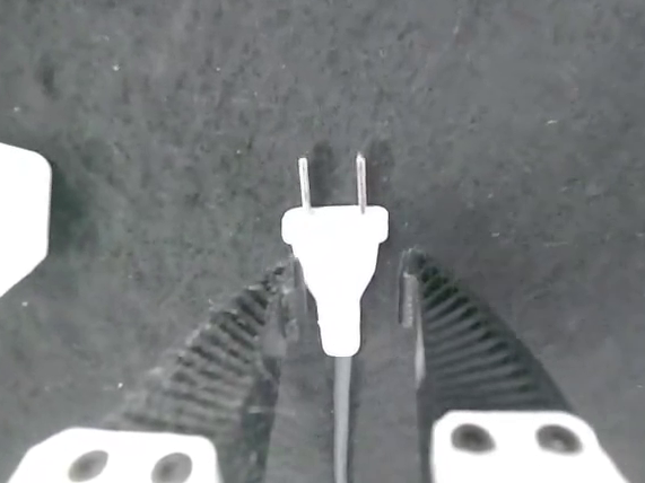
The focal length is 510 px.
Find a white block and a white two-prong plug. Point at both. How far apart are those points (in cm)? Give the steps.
White block: at (12, 218), depth ≈ 11.6 cm
White two-prong plug: at (333, 263), depth ≈ 11.4 cm
Gap in the image plane ≈ 7.3 cm
Depth gap = 11.6 − 11.4 = 0.2 cm
Distance = √(gap in the image plane² + depth gap²) = √(7.3² + 0.2²) = 7.3 cm
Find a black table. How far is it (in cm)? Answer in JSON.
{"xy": [557, 77], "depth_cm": 11.4}
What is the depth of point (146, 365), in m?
0.141
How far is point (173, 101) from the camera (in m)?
0.114
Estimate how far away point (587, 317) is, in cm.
13.8
